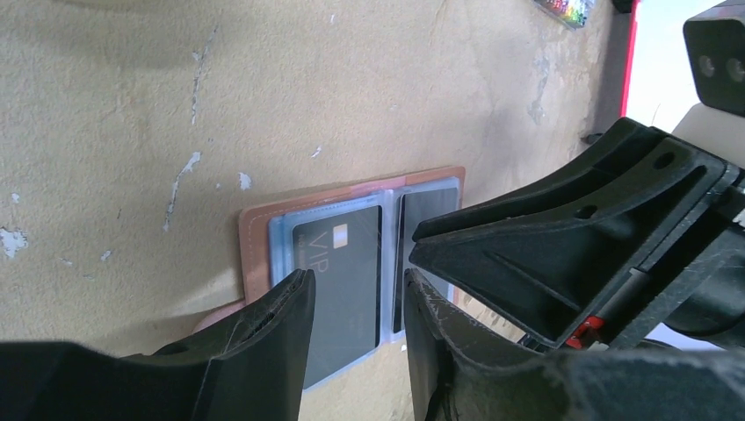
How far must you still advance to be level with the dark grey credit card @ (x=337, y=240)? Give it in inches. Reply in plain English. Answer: The axial distance from the jaws to the dark grey credit card @ (x=337, y=240) is 1.2 in.
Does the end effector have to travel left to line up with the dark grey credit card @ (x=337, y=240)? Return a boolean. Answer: true
